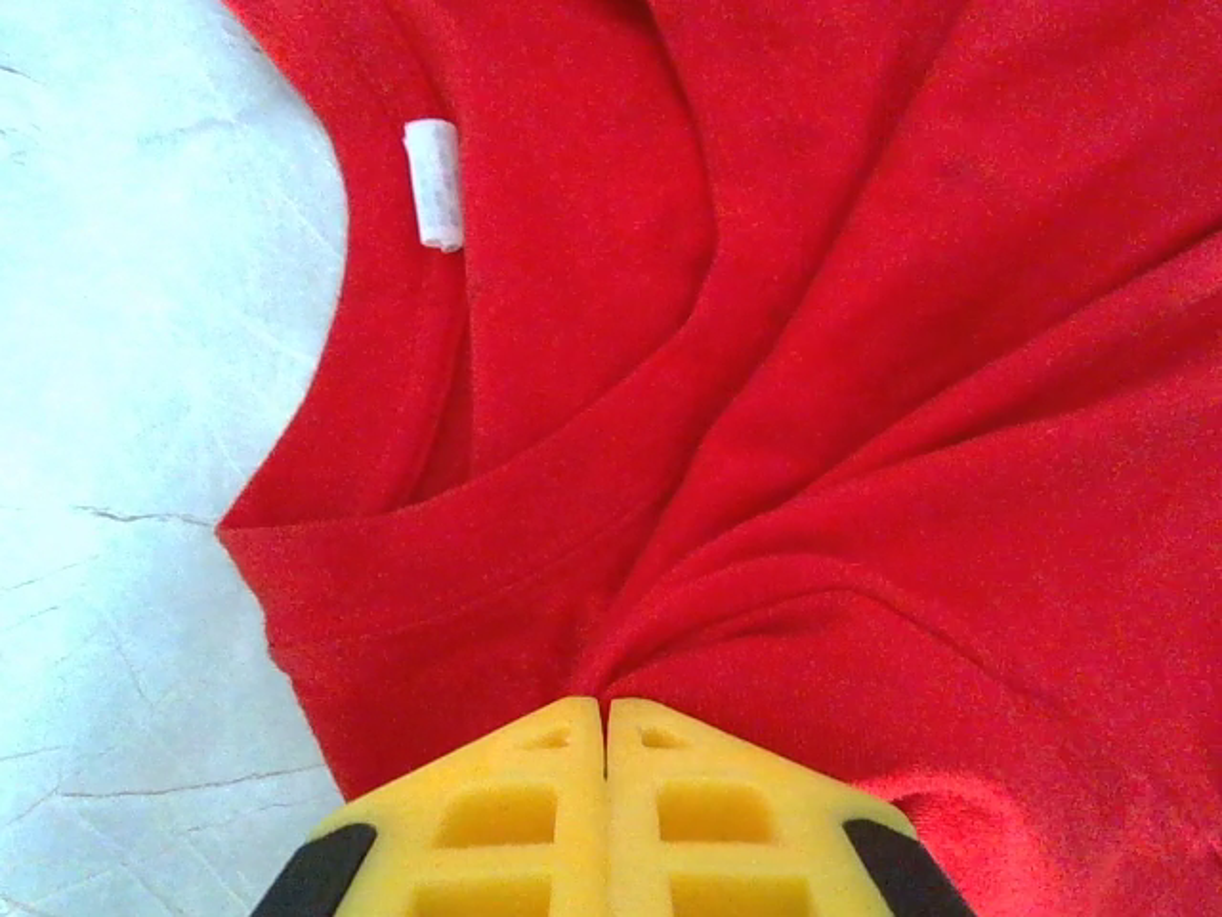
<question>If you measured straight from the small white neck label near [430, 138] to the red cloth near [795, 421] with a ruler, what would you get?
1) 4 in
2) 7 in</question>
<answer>1</answer>
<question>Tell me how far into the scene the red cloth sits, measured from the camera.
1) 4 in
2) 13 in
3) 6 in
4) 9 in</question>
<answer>3</answer>
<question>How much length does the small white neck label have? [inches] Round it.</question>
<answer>1 in</answer>
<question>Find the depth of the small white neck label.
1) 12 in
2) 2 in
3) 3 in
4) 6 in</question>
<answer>4</answer>
